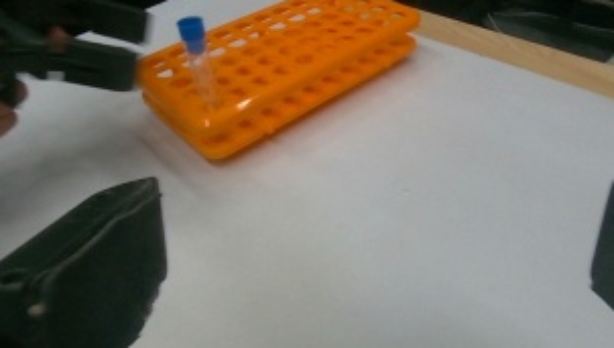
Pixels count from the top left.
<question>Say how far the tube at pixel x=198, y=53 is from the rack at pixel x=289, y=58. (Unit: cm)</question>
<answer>9.6 centimetres.</answer>
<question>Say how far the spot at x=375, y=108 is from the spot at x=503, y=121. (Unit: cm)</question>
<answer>10.6 centimetres.</answer>
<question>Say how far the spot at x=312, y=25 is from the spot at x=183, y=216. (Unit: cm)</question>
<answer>21.4 centimetres.</answer>
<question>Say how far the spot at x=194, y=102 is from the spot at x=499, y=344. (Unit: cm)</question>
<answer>25.0 centimetres.</answer>
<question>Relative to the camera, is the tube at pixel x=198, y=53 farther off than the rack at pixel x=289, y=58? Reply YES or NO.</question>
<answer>NO.</answer>
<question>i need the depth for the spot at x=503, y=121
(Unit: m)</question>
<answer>0.354 metres.</answer>
